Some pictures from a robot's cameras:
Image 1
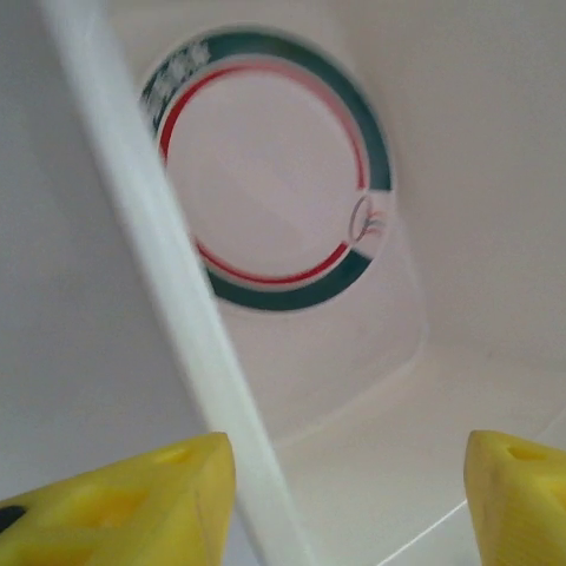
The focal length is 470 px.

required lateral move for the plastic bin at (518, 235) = Right.
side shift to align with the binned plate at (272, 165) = Left 0.046 meters.
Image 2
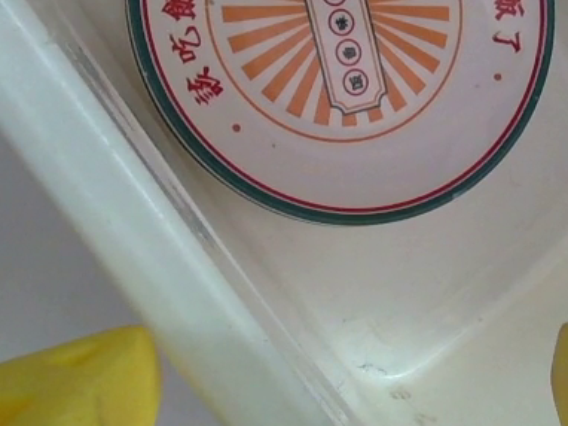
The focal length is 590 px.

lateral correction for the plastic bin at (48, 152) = Left.
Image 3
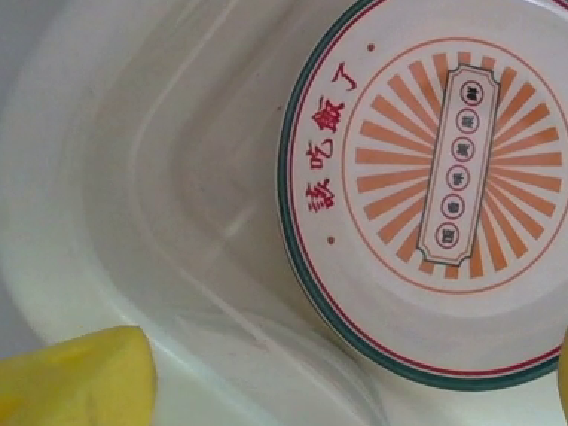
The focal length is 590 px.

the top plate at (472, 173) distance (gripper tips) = 0.173 meters.
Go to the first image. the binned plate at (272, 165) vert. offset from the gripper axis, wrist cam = Up 0.012 meters.
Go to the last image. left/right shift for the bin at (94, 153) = Left 0.045 meters.
